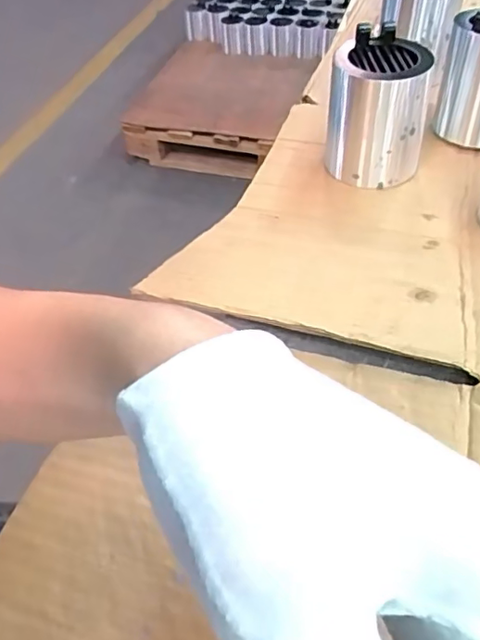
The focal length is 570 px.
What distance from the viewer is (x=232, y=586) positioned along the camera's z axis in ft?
0.353

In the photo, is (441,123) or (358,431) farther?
(441,123)

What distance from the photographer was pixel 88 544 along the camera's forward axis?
0.900 feet

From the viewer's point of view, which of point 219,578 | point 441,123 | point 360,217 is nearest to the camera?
point 219,578

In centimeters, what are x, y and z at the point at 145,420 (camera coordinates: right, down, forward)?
(-2.3, 2.4, 14.1)

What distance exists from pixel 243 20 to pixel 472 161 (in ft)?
6.020

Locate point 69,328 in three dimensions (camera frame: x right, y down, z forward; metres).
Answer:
(-0.054, 0.002, 0.183)

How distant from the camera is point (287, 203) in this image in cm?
52.5

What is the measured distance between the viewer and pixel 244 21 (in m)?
2.089

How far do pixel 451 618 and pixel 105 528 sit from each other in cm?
19.4

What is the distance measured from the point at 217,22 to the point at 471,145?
1.879 metres

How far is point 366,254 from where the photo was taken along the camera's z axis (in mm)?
429

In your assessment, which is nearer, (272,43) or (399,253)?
(399,253)

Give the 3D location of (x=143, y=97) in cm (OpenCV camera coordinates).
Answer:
(-32.4, -74.4, 184.2)

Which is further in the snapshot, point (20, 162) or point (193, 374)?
point (20, 162)

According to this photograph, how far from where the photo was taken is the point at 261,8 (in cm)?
216.3

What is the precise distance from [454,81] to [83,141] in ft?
5.384

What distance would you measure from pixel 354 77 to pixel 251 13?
1921 mm

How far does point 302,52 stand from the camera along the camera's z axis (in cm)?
213.7

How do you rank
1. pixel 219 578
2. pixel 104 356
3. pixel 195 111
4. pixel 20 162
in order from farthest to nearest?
pixel 20 162
pixel 195 111
pixel 104 356
pixel 219 578

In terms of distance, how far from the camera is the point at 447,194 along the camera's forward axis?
523 millimetres

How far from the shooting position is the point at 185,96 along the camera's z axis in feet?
6.145

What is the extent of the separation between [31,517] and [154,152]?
1721 millimetres
